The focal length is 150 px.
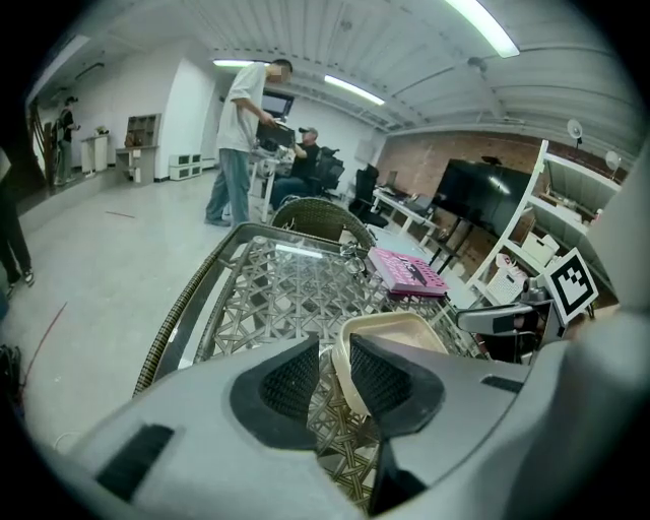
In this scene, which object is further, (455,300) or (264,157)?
(455,300)

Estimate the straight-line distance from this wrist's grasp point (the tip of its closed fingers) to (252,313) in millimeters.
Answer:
150

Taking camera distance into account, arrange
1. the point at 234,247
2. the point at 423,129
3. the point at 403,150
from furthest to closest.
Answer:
the point at 403,150 > the point at 423,129 > the point at 234,247

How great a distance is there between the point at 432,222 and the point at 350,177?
131.06 inches

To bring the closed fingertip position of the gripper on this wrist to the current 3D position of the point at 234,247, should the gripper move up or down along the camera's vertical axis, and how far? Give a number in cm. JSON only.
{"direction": "up", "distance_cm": 8.0}

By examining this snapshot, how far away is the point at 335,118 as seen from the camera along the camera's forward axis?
3398 mm

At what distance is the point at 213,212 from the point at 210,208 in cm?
5.4

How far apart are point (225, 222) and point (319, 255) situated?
62.77 inches

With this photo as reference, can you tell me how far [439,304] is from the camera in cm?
38.9

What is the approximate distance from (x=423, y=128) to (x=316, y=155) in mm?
2684

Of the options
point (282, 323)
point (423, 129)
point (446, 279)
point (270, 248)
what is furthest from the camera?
point (423, 129)

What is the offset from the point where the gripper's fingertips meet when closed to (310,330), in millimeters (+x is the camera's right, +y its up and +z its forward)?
(-38, -49, 102)

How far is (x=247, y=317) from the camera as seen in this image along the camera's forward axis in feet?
0.624

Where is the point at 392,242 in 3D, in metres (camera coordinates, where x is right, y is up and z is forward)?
(0.576, 0.170, 1.374)

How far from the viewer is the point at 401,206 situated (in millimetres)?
2212

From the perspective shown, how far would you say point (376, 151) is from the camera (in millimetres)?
4082

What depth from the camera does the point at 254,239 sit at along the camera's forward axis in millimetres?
328

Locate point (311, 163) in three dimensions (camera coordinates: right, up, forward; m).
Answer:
(-0.254, 1.272, 1.801)

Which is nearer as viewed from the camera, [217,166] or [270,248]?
[270,248]

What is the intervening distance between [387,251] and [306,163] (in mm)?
1868

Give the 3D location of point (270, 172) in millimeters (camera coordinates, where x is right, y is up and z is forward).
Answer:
(-638, 939, 1441)

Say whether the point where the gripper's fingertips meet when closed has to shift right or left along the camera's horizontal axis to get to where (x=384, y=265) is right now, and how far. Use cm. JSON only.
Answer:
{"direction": "right", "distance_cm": 12.9}

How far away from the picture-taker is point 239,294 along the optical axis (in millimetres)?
213

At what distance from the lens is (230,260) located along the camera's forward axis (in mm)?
255

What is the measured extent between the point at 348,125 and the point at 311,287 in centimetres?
513.1

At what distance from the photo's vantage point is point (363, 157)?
4.168 metres

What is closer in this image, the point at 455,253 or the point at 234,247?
the point at 234,247
